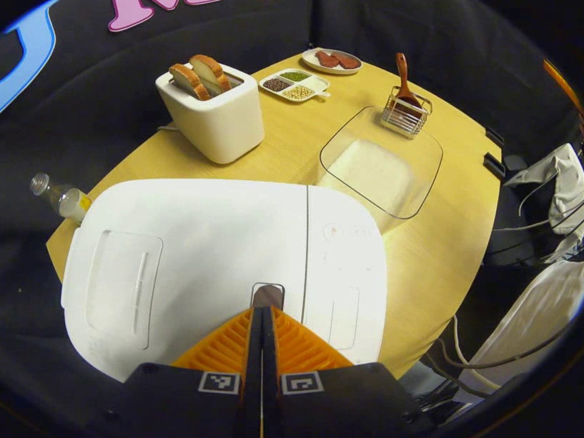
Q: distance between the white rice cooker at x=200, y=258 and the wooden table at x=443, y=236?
42.7 cm
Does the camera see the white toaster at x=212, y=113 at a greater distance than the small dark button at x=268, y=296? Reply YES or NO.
YES
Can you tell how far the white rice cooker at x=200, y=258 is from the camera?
14.4 cm
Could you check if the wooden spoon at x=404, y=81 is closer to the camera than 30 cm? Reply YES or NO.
NO
